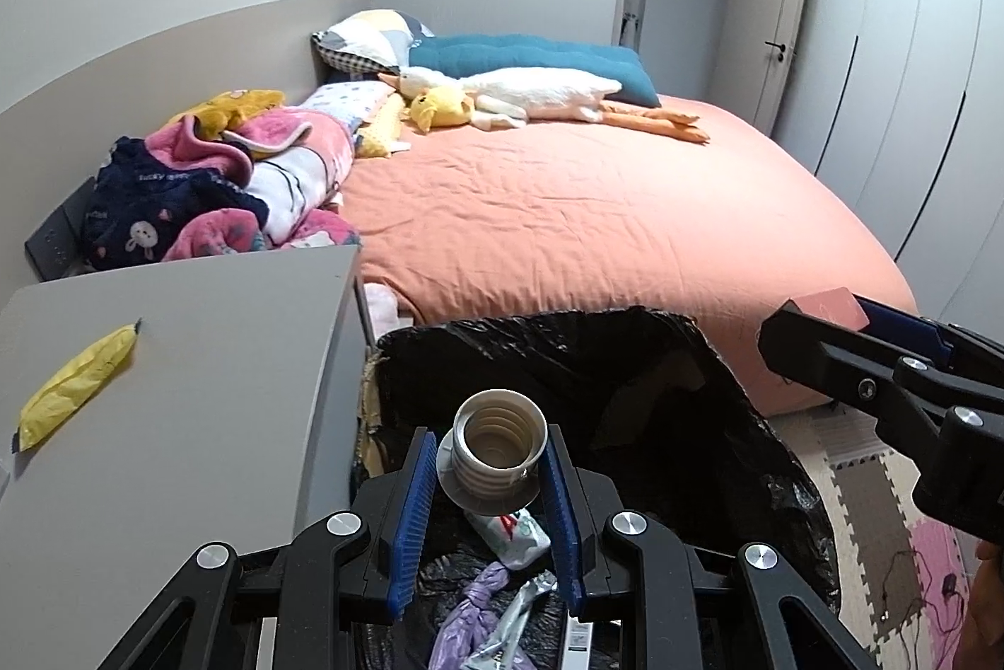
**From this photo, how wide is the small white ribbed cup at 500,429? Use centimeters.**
The span of the small white ribbed cup at 500,429 from edge to edge is 2.5 centimeters.

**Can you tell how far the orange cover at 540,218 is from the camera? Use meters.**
Along the camera's viewing axis, the orange cover at 540,218 is 0.910 meters out.

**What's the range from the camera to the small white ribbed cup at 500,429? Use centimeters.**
The depth of the small white ribbed cup at 500,429 is 11.9 centimeters.

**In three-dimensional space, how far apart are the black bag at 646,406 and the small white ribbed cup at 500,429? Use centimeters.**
The 3D distance between the black bag at 646,406 and the small white ribbed cup at 500,429 comes to 41.6 centimeters.

